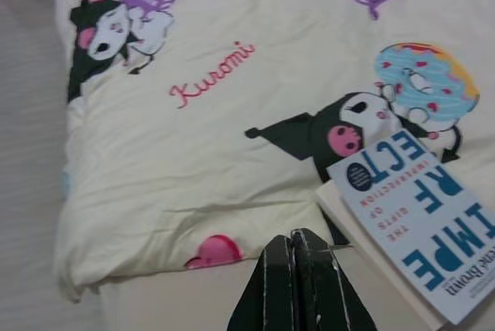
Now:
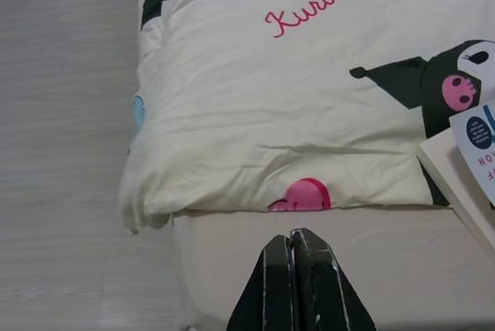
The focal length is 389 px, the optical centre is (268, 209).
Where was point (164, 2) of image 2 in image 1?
[82, 84]
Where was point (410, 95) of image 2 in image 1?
[301, 148]
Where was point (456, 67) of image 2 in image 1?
[339, 118]
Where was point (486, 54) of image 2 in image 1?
[364, 104]
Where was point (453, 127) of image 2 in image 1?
[334, 175]
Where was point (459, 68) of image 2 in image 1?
[342, 119]
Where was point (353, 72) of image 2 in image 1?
[247, 133]
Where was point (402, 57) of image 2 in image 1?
[290, 114]
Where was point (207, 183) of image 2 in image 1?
[123, 251]
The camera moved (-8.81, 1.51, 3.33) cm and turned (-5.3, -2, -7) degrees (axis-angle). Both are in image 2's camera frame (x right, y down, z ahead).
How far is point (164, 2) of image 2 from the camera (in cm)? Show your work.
Match in image 1: (82, 84)
Lens distortion: small
Without the rotation = (82, 84) rotated by (5.3, 2, 7) degrees = (111, 24)
Disparity in x = 111 - 164 = -53 px
Pixels from centre = 111 - 268 = -157 px
Depth = (focal length * move right - pixels from centre * move ahead) / disparity = (389 * (-8.81) - (-157) * 3.33) / (-53) = (-3427.09 - (-522.81)) / (-53) = -2904.28 / (-53) = 54.8 cm
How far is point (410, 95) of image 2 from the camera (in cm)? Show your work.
Match in image 1: (301, 148)
Lens distortion: small
Without the rotation = (301, 148) rotated by (5.3, 2, 7) degrees = (325, 116)
Disparity in x = 325 - 410 = -85 px
Pixels from centre = 325 - 268 = 57 px
Depth = (focal length * move right - pixels from centre * move ahead) / disparity = (389 * (-8.81) - 57 * 3.33) / (-85) = (-3427.09 - 189.81) / (-85) = -3616.9 / (-85) = 42.6 cm
